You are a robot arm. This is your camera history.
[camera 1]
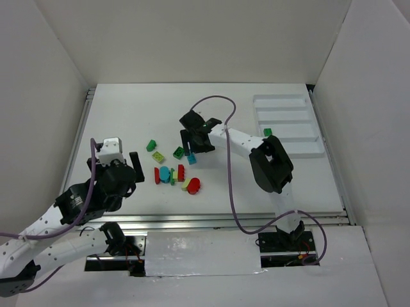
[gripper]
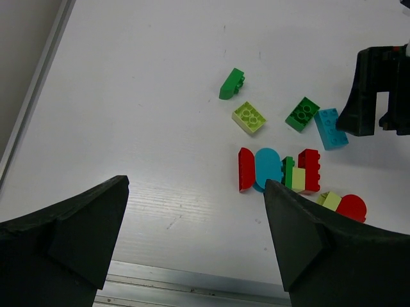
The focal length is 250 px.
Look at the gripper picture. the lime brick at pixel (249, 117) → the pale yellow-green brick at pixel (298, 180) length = 0.121m
